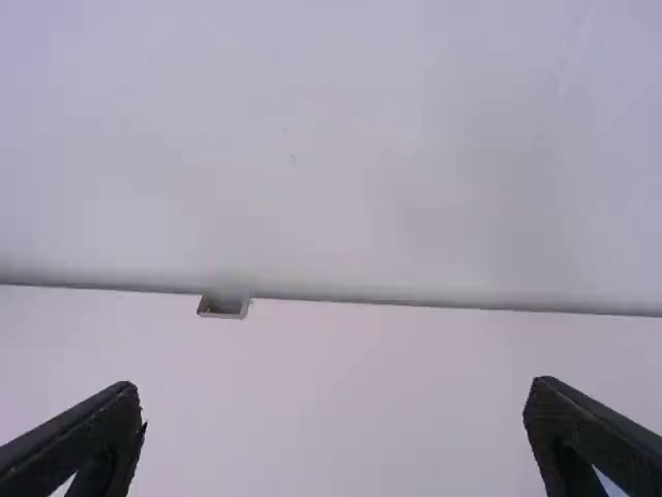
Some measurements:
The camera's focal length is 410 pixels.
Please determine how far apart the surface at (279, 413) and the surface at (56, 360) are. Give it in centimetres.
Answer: 28.5 centimetres
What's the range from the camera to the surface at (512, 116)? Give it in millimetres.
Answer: 322 millimetres
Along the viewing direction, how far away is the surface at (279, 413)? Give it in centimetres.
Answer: 42.1 centimetres
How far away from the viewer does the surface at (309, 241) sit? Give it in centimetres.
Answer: 45.9 centimetres
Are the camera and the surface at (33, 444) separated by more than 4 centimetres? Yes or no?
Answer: yes
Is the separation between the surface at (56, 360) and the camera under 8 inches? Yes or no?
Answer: no
